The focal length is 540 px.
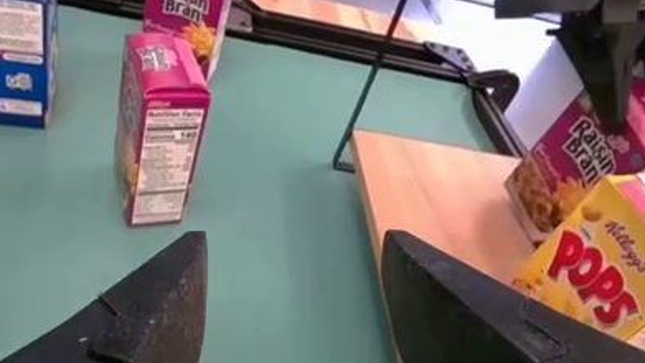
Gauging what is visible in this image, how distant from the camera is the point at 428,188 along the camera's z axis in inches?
17.88

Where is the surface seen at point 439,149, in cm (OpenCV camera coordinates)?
(10.5, -3.0, 50.4)

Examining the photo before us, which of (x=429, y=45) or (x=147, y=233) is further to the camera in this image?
(x=429, y=45)

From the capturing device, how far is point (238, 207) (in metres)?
0.431

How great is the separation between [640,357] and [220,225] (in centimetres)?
36.4

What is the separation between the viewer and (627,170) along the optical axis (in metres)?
0.368

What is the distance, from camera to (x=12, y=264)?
0.327 m

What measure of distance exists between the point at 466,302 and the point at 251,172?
1.315 feet

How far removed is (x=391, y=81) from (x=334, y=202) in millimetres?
254

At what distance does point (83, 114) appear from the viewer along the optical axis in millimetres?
453

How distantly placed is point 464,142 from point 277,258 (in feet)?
0.975

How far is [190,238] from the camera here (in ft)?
0.327

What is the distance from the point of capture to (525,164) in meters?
0.458

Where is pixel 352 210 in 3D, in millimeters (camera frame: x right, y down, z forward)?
(24, 25, 473)

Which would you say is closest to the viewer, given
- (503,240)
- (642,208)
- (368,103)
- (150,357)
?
(150,357)

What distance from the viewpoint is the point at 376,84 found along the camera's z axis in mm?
651

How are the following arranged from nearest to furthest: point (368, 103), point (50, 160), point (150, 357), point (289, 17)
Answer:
1. point (150, 357)
2. point (50, 160)
3. point (368, 103)
4. point (289, 17)

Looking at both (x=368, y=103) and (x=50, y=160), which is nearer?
(x=50, y=160)

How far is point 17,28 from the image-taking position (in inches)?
14.17

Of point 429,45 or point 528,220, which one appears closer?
point 528,220

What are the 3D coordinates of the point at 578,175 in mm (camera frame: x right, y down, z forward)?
(181, -5, 405)

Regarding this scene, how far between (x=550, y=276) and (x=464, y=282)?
0.279 m

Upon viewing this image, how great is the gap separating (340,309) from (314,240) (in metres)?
0.064
